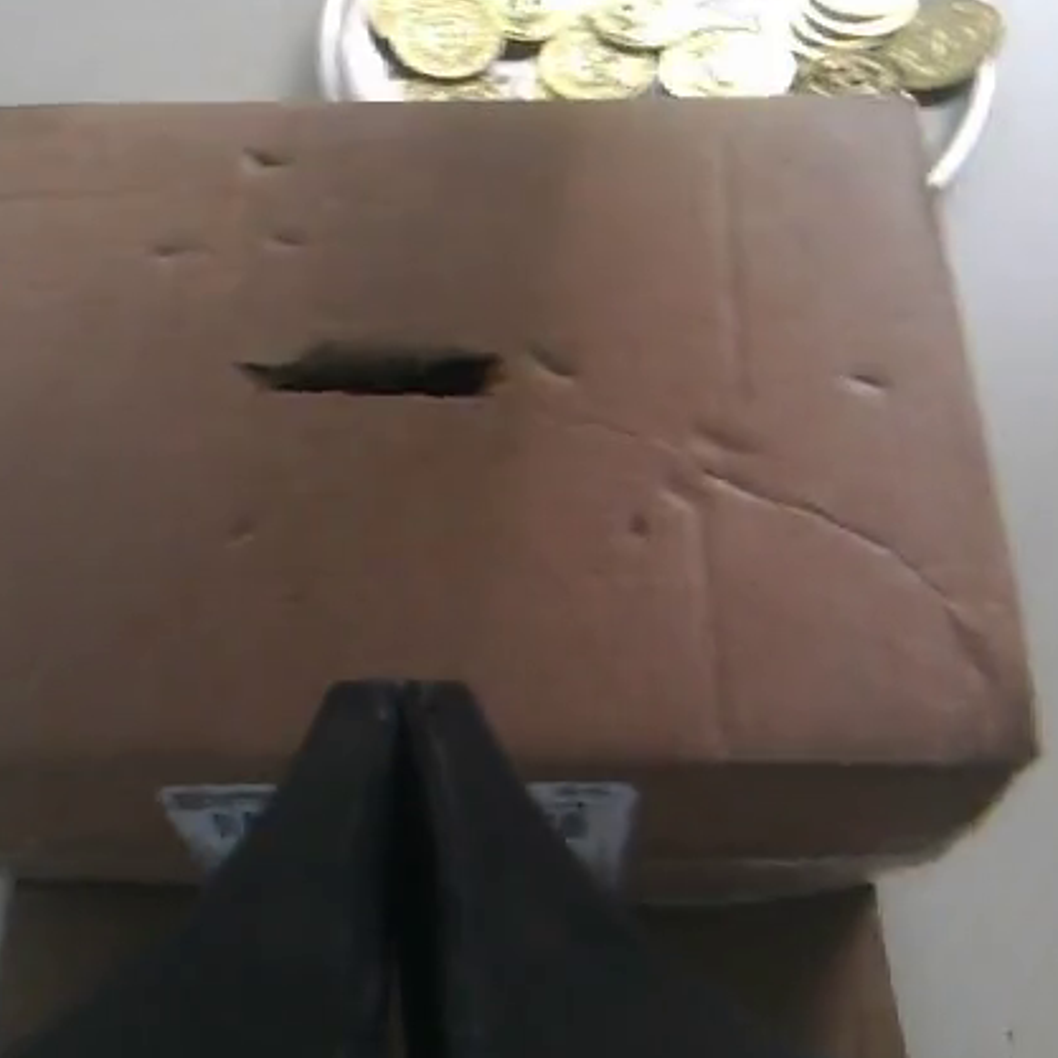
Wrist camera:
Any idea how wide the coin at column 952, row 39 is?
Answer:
36 mm
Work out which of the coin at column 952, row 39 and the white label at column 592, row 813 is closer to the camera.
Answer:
the white label
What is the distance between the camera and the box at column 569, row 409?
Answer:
217 mm
